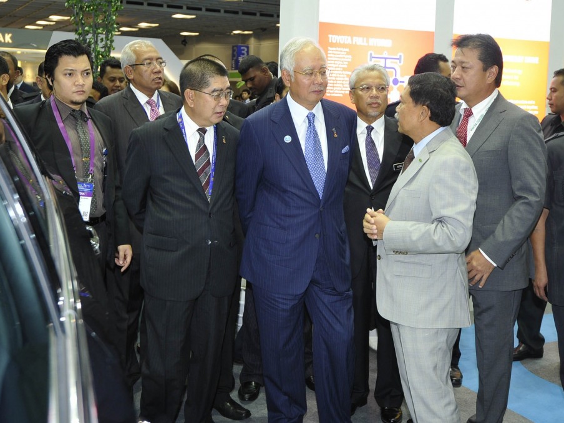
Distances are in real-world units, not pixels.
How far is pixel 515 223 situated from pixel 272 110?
43.9 inches

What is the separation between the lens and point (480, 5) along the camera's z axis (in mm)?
5500

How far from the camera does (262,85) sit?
492 centimetres

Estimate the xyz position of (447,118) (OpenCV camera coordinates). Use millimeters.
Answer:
(616, -348, 2333)

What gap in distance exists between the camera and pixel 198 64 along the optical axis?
269 centimetres

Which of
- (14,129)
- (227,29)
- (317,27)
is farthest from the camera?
(227,29)

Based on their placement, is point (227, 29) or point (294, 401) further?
point (227, 29)

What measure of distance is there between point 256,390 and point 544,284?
1584 mm

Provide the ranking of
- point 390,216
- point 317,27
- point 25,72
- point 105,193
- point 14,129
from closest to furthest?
point 14,129 → point 390,216 → point 105,193 → point 317,27 → point 25,72

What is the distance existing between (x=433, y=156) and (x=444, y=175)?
0.33ft

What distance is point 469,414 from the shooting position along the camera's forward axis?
10.4 feet

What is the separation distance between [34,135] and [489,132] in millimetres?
1984

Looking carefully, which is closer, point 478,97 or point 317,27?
point 478,97

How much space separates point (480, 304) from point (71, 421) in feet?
6.94

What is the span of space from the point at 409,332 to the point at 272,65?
16.3 ft

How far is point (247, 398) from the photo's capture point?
3348 mm

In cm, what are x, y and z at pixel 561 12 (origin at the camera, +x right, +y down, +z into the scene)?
(265, -190, 595)

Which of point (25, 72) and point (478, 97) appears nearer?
point (478, 97)

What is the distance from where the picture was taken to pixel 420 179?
90.3 inches

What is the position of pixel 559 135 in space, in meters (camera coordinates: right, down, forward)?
(1.29, -0.35, 2.91)

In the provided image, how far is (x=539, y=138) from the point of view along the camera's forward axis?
2510mm

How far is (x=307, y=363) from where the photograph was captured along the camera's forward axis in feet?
12.0

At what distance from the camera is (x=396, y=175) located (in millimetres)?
3108
